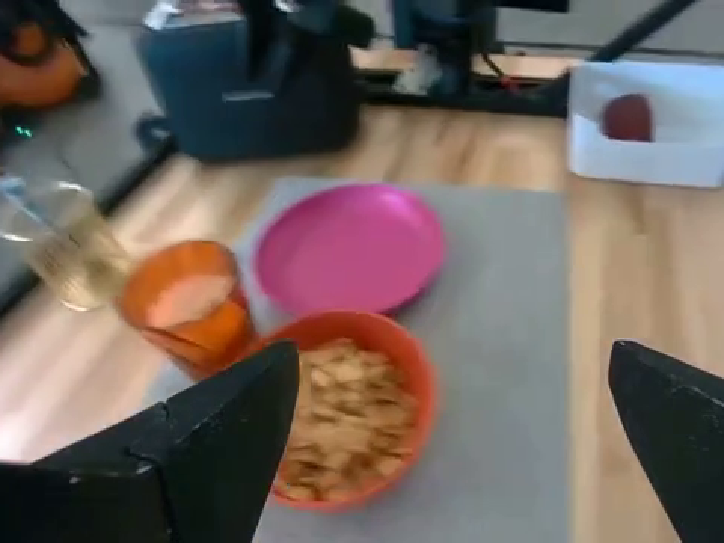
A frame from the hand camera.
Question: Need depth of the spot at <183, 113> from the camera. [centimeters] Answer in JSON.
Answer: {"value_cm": 62.2}

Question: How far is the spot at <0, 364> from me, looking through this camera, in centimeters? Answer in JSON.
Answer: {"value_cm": 50.3}

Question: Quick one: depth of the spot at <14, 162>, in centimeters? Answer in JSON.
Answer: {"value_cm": 239.7}

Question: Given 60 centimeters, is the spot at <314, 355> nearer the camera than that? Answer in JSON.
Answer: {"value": true}

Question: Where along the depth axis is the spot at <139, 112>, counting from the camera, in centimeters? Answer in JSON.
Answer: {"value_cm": 254.8}

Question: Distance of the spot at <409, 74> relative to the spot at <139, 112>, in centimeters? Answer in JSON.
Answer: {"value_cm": 220.9}

